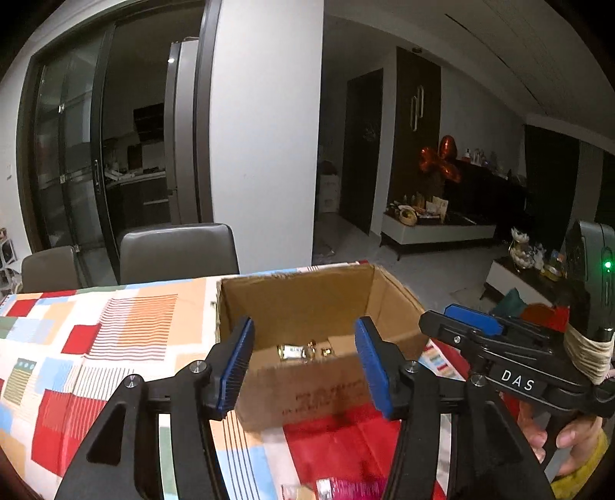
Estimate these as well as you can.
[request] The spot at pixel <118, 381> is less than 0.7 m from camera, true?
[reply] Yep
[request] Looking at this photo, what's the depth of the spot at pixel <467, 330>?
[reply] Looks like 0.126 m.
[request] What's the as-the-crow-flies distance from the spot at pixel <404, 80> to the spot at pixel <118, 381>?
[reply] roughly 2.903 m
[request] Work out how far the spot at pixel <406, 397> is from the spot at pixel <150, 182>.
[reply] It's about 3.540 m.
[request] How far does the spot at pixel <386, 358> lie from the point of view of this shot?
[reply] It's roughly 0.083 m from the lens.
[request] What's the distance between the spot at pixel <467, 330> and the spot at pixel <416, 368>?
[reply] 0.087 m
